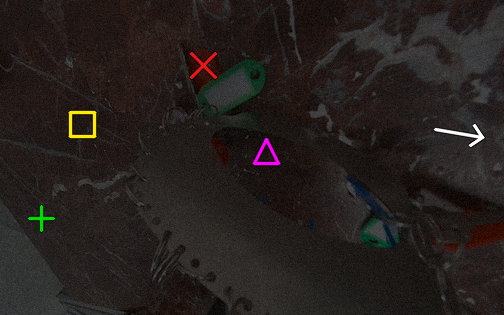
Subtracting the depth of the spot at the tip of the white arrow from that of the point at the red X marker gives 32 millimeters.
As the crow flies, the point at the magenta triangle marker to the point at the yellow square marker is 206 millimeters.
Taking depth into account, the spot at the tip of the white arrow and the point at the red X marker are 166 millimeters apart.
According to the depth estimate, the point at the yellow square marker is 271 millimeters from the camera.
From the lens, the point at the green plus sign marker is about 404 millimeters away.
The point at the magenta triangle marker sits 206 millimeters from the camera.
